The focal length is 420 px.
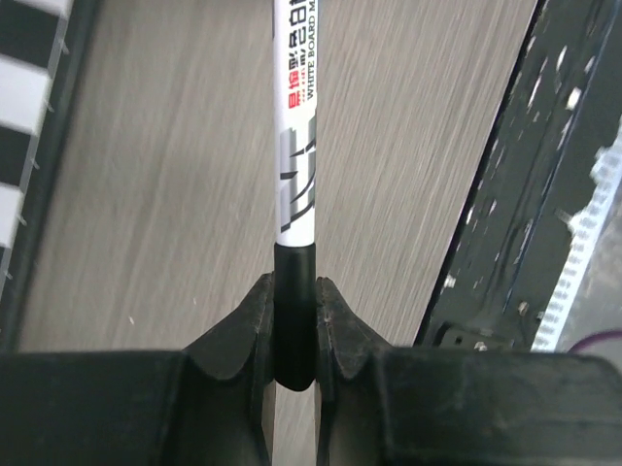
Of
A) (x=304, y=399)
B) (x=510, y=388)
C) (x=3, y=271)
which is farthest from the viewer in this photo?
(x=304, y=399)

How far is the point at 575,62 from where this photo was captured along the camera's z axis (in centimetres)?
33.9

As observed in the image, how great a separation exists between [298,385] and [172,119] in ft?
0.729

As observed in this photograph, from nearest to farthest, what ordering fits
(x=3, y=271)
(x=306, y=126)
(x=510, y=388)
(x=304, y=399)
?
(x=510, y=388) < (x=306, y=126) < (x=3, y=271) < (x=304, y=399)

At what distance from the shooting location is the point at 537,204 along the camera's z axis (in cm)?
35.0

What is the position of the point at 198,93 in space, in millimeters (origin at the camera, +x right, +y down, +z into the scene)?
(-76, -94, 282)

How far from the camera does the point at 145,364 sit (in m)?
0.034

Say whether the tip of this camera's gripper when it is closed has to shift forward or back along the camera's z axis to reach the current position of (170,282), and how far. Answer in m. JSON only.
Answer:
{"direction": "forward", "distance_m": 0.148}

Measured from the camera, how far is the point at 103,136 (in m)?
0.273

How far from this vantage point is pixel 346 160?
12.28 inches

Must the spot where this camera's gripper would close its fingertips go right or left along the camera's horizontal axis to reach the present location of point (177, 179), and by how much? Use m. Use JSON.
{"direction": "left", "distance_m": 0.086}

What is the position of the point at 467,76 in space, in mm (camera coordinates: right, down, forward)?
(119, -120, 322)

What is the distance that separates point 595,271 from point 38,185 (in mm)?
438

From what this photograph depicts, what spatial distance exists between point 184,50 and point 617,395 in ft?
0.977

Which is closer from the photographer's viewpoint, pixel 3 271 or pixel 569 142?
pixel 3 271

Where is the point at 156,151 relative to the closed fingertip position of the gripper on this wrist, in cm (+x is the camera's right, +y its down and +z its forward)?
(-9.8, -7.4, 13.2)

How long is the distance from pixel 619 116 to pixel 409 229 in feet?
0.670

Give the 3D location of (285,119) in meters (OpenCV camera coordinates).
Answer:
(-0.006, -0.027, 0.100)

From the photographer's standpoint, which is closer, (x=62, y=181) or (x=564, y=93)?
(x=62, y=181)

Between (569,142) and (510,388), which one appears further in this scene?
(569,142)

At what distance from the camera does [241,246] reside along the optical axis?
11.98 inches

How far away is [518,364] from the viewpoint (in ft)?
0.111

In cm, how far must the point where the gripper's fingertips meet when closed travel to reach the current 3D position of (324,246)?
17.0

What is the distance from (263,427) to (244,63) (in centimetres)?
25.5

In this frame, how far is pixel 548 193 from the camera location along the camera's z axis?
13.72 inches

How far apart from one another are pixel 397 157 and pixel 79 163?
224 millimetres

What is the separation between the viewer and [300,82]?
0.100 metres
